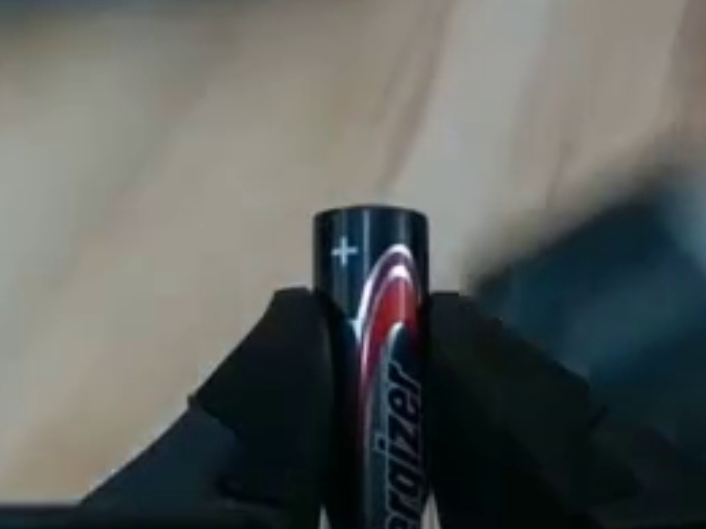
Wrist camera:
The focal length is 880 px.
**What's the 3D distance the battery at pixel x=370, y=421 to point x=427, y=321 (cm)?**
1.3 centimeters

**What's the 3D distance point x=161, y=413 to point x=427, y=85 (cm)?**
13.4 centimeters

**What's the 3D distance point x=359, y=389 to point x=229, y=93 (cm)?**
19.5 centimeters

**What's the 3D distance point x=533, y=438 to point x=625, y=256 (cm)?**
9.4 centimeters

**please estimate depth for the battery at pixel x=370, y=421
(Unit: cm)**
9.2 centimeters

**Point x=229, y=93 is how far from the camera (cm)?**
27.2 centimeters

